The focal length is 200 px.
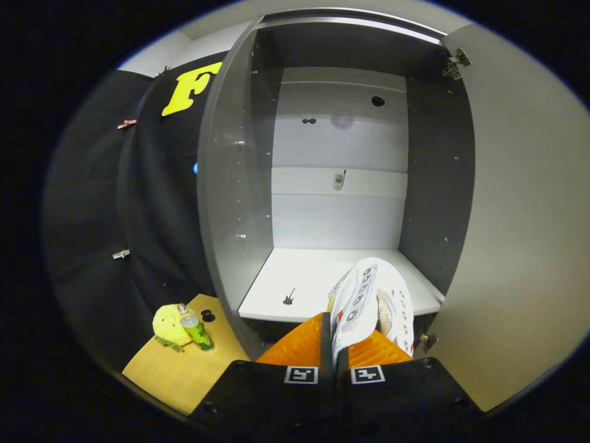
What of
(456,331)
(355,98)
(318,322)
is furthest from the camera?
(355,98)

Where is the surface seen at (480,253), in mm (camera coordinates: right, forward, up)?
(232, 172, -46)

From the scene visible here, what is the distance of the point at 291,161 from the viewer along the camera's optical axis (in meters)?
0.48

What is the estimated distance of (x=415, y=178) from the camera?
39.9 centimetres

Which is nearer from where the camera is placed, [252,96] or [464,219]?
[464,219]

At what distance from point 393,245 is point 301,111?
1.553ft

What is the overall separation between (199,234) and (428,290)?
2.427ft

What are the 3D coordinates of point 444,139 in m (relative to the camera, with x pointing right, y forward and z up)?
(0.262, 0.266, 0.182)

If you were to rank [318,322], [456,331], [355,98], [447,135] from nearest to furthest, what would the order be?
[318,322]
[456,331]
[447,135]
[355,98]

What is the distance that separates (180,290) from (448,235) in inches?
39.25

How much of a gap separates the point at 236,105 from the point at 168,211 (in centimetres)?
63.4

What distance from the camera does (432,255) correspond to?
314 millimetres

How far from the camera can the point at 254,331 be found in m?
0.32

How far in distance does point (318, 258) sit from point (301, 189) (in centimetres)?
19.3

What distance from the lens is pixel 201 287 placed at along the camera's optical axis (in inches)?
29.73

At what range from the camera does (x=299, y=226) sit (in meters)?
0.51

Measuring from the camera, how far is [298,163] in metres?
0.48

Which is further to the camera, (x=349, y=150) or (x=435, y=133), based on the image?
(x=349, y=150)

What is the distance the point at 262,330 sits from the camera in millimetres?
358

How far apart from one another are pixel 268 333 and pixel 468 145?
0.57m

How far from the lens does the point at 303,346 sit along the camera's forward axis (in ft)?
0.31

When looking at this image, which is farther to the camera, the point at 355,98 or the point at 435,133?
the point at 355,98

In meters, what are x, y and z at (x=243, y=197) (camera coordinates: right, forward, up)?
(-0.085, 0.322, 0.045)
